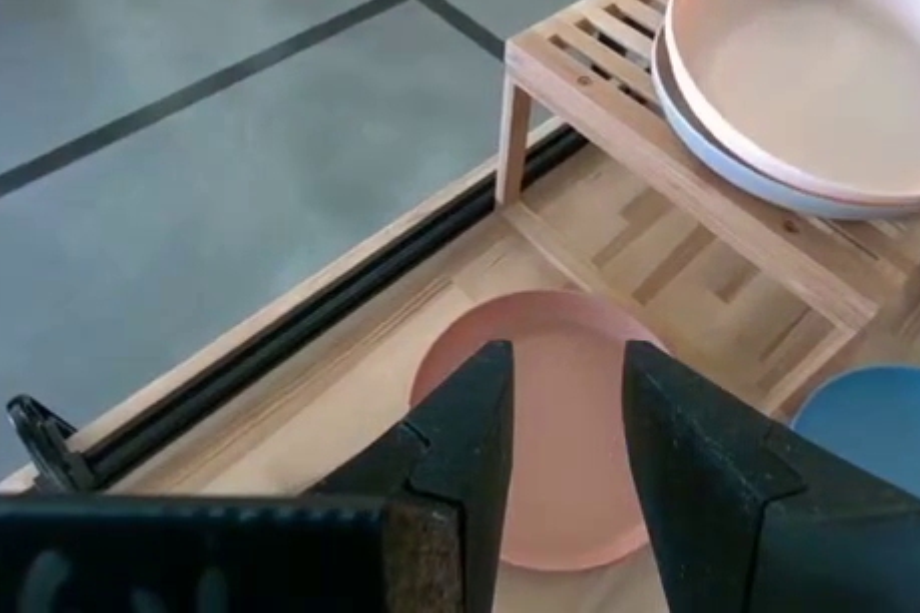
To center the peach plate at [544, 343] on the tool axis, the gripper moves 1 cm right and 16 cm down.
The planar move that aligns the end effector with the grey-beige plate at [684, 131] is 7 cm right and 0 cm up.
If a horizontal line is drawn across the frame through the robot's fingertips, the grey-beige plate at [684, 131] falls above it.
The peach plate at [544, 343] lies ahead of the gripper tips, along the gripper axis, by 32 cm.
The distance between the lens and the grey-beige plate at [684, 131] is 33 cm.
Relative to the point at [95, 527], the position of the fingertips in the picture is higher.
